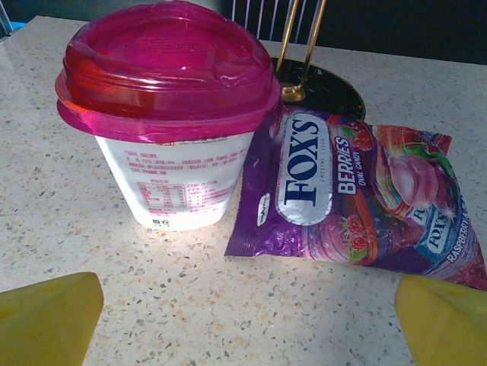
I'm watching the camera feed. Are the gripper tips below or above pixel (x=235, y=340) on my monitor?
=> The gripper tips appear above pixel (x=235, y=340) in the image.
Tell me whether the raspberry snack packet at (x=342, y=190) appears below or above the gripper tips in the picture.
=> In the picture, the raspberry snack packet at (x=342, y=190) is above the gripper tips.
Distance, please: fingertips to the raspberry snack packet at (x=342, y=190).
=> Around 0.115 m, I'd say.
